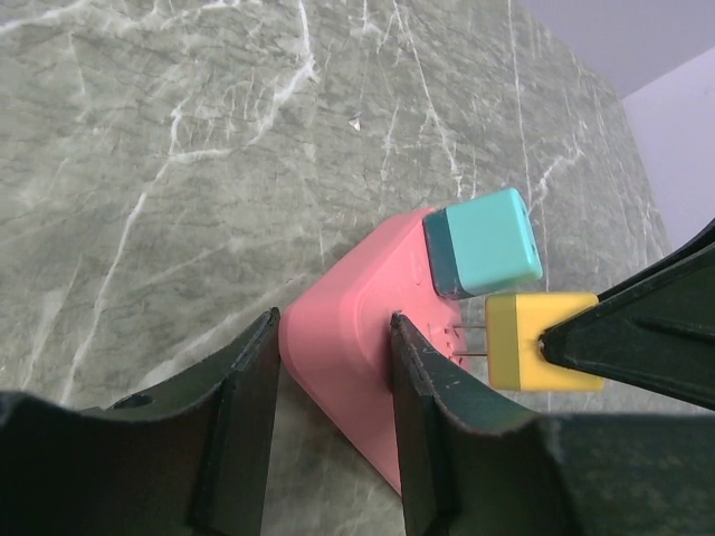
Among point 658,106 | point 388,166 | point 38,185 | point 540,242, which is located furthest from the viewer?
point 658,106

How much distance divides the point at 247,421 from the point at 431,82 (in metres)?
0.319

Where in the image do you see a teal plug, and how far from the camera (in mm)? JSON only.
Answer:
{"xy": [486, 243], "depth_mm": 190}

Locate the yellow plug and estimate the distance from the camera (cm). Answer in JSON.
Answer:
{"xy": [525, 341], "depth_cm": 17.9}

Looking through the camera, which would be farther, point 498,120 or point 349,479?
point 498,120

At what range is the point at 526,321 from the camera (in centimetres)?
18.0

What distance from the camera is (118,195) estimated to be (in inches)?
6.57

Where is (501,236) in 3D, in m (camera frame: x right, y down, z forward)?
(0.063, -0.015, 0.189)

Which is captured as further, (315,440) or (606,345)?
(315,440)

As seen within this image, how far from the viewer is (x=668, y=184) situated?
67.1 cm

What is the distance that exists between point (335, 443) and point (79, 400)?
0.336ft

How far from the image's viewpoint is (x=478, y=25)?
17.18 inches

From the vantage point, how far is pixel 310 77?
0.837 feet

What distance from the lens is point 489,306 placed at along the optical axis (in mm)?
188

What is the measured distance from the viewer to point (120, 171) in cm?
17.0

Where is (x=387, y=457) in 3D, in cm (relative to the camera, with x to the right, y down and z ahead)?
(1.2, 7.1, 16.6)

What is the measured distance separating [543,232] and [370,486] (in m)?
0.279

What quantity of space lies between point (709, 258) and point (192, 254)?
193 millimetres

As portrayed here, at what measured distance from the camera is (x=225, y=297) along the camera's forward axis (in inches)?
7.15
